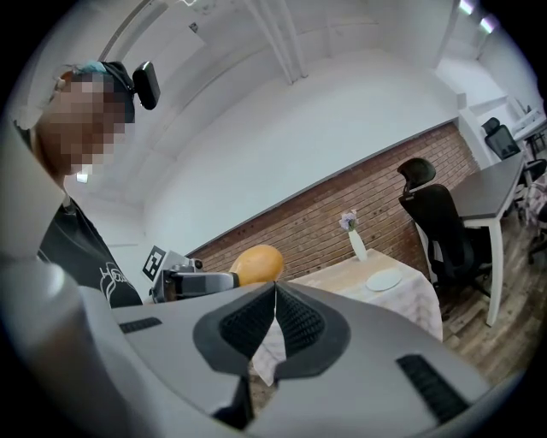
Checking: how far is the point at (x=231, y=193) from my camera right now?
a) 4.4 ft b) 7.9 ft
a) 4.4 ft
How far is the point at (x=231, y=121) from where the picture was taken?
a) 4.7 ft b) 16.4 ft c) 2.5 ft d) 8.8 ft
a) 4.7 ft
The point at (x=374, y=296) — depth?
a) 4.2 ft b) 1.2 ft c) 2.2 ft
b) 1.2 ft
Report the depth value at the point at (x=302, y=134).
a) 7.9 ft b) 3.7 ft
b) 3.7 ft
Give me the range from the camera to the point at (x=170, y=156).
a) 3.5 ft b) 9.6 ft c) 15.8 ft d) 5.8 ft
d) 5.8 ft
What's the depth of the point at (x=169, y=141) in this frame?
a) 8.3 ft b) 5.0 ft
b) 5.0 ft
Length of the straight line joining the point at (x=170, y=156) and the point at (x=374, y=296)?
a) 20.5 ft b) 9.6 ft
b) 9.6 ft
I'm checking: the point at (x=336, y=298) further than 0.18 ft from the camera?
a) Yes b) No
a) Yes
